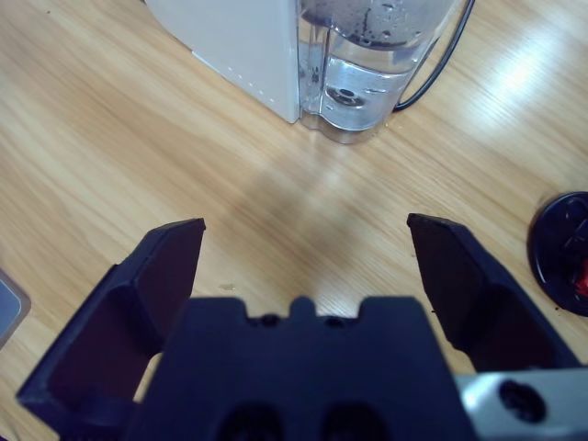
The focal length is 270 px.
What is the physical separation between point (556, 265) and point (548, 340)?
23.4 centimetres

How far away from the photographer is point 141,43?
266mm

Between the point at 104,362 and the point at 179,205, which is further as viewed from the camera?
the point at 179,205

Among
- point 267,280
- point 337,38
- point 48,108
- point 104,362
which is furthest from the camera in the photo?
point 48,108

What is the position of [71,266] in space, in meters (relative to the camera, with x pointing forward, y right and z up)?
(0.240, -0.205, -0.030)

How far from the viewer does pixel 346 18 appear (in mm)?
130

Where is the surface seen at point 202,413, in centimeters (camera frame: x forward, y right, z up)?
(4.0, -1.4, -2.6)

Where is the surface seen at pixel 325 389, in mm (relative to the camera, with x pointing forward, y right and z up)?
(42, 4, -24)

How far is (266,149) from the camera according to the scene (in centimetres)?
25.2

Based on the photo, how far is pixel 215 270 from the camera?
239 mm

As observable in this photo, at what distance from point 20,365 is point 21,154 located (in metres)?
0.194

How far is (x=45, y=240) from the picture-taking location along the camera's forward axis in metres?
0.243

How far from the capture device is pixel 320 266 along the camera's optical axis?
0.784 feet

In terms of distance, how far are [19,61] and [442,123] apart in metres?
0.431

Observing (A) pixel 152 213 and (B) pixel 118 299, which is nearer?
(B) pixel 118 299

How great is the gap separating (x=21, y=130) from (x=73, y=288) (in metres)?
0.166

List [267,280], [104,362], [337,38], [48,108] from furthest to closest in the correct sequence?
[48,108]
[267,280]
[337,38]
[104,362]

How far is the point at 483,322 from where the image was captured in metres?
0.080

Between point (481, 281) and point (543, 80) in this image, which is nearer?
point (481, 281)

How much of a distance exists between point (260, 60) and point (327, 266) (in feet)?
0.549

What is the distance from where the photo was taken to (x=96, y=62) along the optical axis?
0.264 meters

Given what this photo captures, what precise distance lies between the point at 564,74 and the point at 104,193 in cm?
45.8

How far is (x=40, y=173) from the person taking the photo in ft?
0.822
